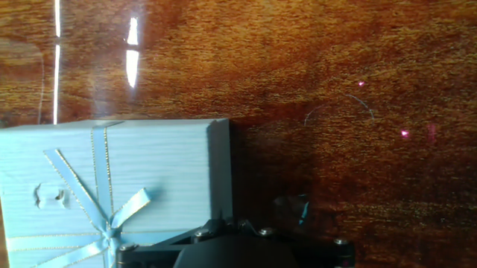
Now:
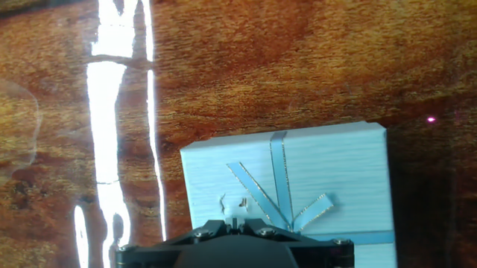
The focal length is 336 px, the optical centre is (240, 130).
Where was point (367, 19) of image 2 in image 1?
[237, 14]
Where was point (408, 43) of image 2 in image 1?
[274, 43]
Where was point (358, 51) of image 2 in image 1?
[227, 47]
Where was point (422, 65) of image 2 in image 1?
[286, 66]
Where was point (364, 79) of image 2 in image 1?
[231, 75]
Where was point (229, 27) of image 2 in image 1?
[109, 8]
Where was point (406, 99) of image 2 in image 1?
[269, 100]
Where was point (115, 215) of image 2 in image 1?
hidden
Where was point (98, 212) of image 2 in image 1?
out of view
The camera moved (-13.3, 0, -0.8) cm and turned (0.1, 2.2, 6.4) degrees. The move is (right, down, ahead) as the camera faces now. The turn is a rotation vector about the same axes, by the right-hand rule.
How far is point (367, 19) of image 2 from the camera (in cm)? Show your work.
Same point in image 1: (237, 14)
Lens distortion: small
With the camera's turn undone = (237, 14) rotated by (-0.1, -2.2, -6.4) degrees = (211, 16)
Parallax in x = 211 - 367 = -156 px
Pixels from centre = 211 - 240 = -29 px
Depth = (focal length * move right - pixels from centre * move ahead) / parallax = (336 * (-13.3) - (-29) * (-0.8)) / (-156) = (-4468.8 - 23.2) / (-156) = -4492 / (-156) = 28.8 cm
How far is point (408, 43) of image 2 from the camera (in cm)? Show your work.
Same point in image 1: (274, 43)
Lens distortion: small
With the camera's turn undone = (274, 43) rotated by (-0.1, -2.2, -6.4) degrees = (251, 41)
Parallax in x = 251 - 408 = -157 px
Pixels from centre = 251 - 240 = 11 px
Depth = (focal length * move right - pixels from centre * move ahead) / parallax = (336 * (-13.3) - 11 * (-0.8)) / (-157) = (-4468.8 - (-8.8)) / (-157) = -4460 / (-157) = 28.4 cm
